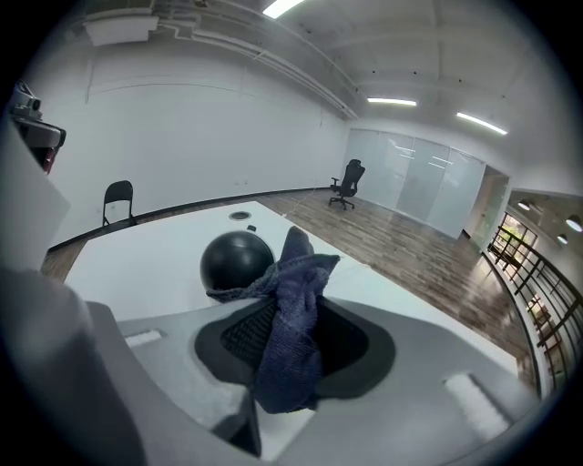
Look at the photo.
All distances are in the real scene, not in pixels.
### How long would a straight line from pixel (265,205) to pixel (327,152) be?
267cm

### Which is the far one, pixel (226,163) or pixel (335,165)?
Pixel (335,165)

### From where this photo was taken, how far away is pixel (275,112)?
230cm

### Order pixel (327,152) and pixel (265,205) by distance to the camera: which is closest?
Pixel (265,205)

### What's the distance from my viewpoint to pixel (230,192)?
254cm

